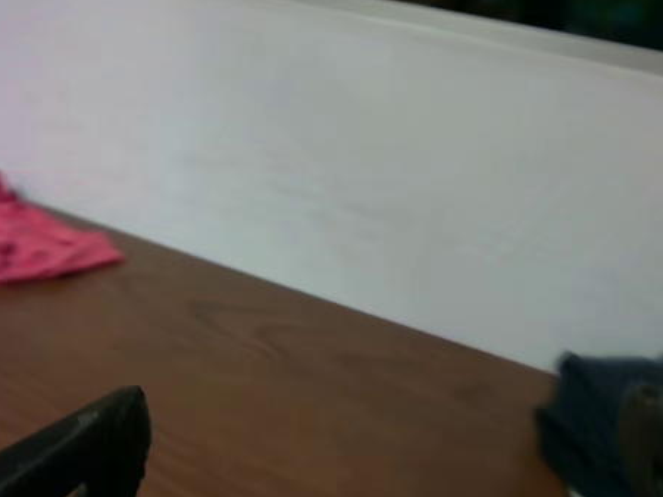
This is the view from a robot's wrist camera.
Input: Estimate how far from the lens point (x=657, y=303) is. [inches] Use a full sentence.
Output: Seen from the camera, point (x=657, y=303) lies at a depth of 19.4 in.
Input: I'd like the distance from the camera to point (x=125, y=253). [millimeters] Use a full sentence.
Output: The camera sees point (x=125, y=253) at a depth of 701 mm.
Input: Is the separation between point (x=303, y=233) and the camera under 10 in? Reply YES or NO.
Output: NO
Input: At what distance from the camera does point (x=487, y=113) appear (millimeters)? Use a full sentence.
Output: Point (x=487, y=113) is at a depth of 494 mm.
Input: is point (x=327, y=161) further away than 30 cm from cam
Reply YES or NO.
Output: YES
